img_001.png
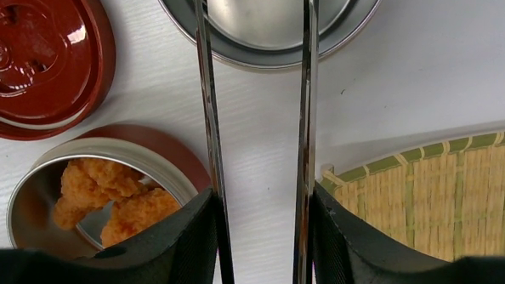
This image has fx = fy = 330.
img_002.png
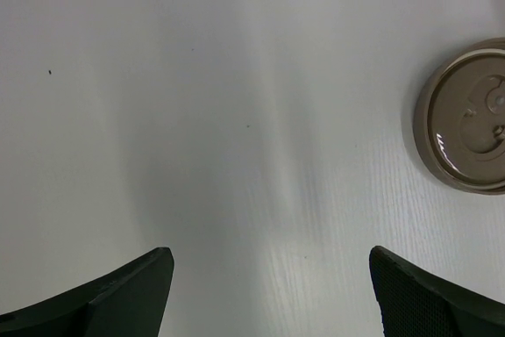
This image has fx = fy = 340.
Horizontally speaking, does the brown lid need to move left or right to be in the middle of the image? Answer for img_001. right
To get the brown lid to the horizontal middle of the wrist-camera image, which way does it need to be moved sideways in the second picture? left
